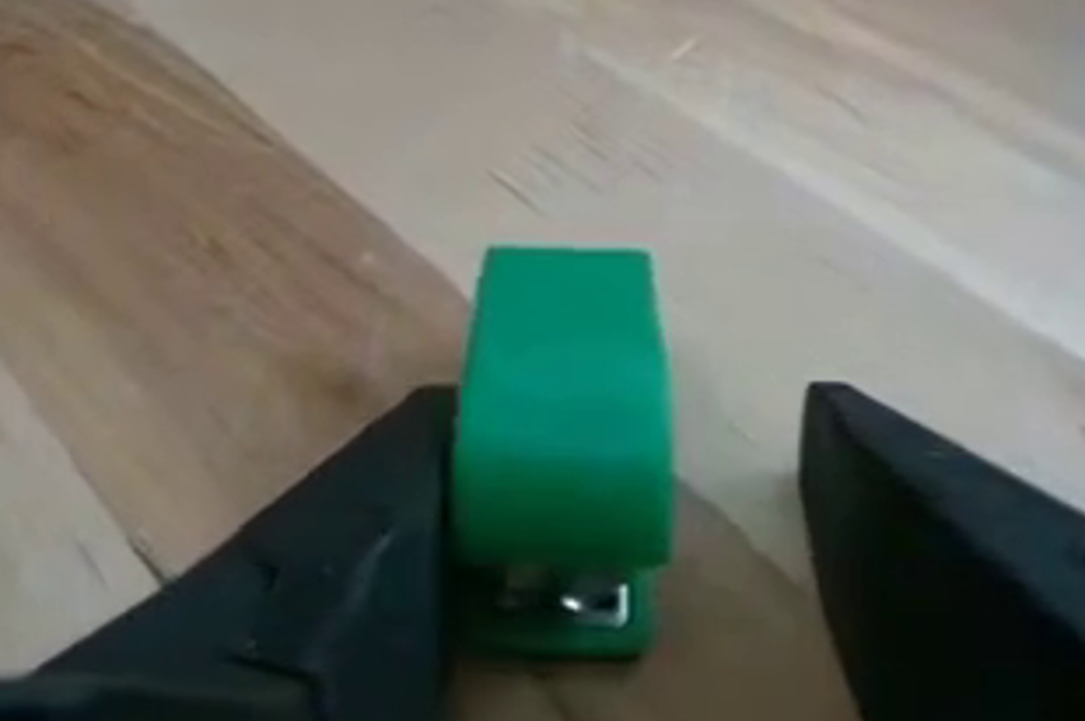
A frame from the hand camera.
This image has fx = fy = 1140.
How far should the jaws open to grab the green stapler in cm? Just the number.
1.7
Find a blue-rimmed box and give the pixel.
not visible
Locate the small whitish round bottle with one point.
no small whitish round bottle visible
